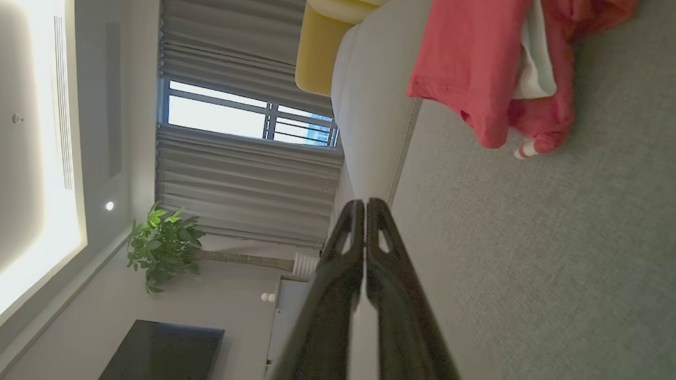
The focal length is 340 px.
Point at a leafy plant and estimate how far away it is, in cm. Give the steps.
Position in the image: (162, 242)
Opposite edges: (158, 292), (169, 216)
Apparent size = sqrt((169 - 158)**2 + (292 - 216)**2) = 77 px
Real size ~ 71.2 cm
Depth = focal length * real size / apparent size = 340 * 71.2 / 77 = 314.4 cm
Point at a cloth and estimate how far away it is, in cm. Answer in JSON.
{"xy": [463, 76], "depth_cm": 21.6}
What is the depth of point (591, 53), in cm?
16.2
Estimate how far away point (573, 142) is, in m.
0.17
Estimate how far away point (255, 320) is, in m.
3.04
